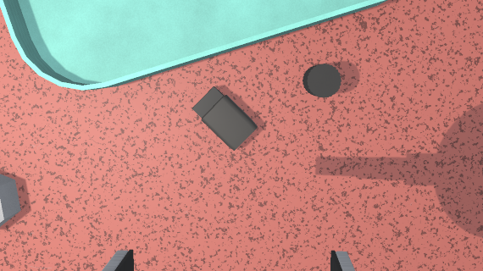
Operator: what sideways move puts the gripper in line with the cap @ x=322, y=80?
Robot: Right: 5 centimetres
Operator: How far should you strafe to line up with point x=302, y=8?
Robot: Right: 4 centimetres
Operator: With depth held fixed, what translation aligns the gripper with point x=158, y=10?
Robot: Left: 6 centimetres, up: 10 centimetres
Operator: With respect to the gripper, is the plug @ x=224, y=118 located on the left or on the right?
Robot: Left
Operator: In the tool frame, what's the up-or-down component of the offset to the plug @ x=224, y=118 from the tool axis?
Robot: Up: 3 centimetres
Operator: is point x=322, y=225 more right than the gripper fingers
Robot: Yes
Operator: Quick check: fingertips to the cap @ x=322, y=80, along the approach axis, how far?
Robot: 13 centimetres
